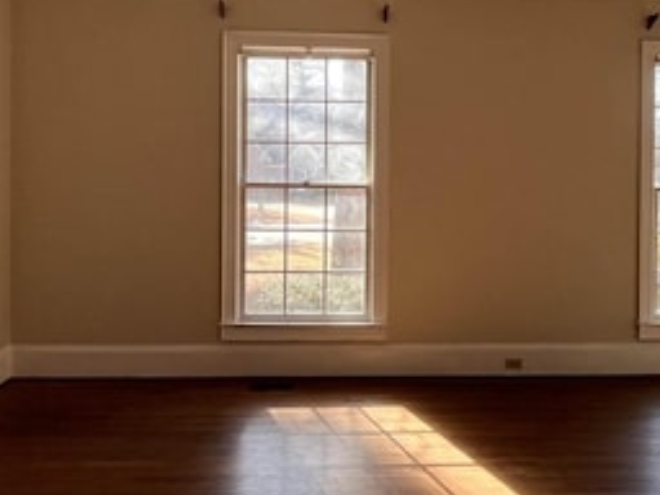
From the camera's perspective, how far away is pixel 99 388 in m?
4.66

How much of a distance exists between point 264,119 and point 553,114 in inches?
75.8

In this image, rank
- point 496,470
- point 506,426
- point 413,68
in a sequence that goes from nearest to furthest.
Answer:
point 496,470 → point 506,426 → point 413,68

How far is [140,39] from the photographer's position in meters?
4.65

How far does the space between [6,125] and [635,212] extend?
412cm

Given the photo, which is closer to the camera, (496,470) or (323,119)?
(496,470)

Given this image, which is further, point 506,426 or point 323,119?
point 323,119

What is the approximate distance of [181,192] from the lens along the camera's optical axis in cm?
474

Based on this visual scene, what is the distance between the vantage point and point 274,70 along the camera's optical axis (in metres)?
4.77

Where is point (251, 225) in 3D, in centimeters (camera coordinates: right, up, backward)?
(-51, 16, -486)

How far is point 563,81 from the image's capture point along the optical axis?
4.74 meters

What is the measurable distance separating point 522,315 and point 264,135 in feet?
6.86

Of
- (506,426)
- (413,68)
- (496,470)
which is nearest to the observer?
(496,470)

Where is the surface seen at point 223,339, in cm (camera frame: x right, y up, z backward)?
(-68, -57, -484)

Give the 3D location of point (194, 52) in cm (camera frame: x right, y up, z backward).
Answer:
(-86, 127, -466)

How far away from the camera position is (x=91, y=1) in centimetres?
462

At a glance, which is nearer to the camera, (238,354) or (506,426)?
(506,426)

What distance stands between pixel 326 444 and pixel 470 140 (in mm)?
2223

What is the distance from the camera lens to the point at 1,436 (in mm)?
3814

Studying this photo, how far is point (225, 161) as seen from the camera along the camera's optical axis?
15.5 ft

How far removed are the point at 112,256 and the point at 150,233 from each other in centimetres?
28

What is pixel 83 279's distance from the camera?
4770 mm

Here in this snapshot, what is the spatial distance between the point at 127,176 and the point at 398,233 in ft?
5.87
